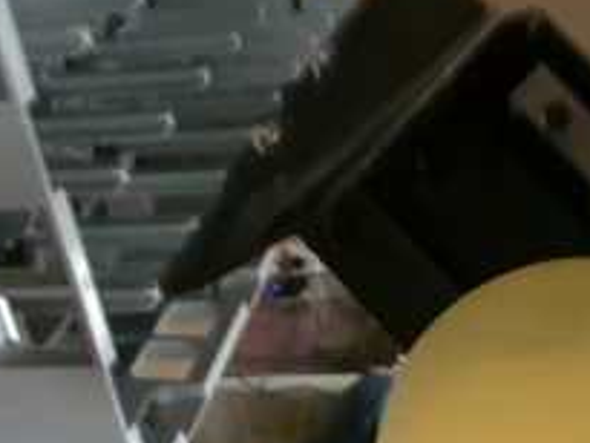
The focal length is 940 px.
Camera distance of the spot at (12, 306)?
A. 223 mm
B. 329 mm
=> B
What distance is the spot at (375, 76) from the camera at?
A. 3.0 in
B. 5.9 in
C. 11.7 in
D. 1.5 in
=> B
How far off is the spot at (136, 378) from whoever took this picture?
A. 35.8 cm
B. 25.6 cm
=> A
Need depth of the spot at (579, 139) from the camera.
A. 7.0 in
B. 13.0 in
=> A
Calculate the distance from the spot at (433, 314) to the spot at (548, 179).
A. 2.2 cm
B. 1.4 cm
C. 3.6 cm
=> C
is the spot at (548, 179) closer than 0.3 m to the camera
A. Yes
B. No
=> A
